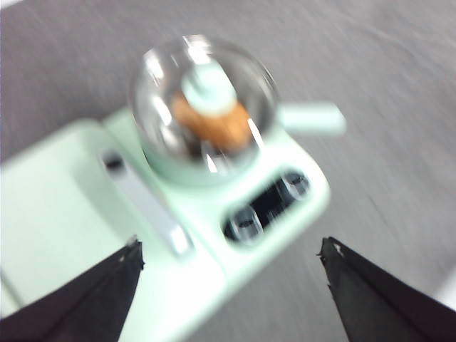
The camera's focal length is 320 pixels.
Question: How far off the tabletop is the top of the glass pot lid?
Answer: Approx. 0.182 m

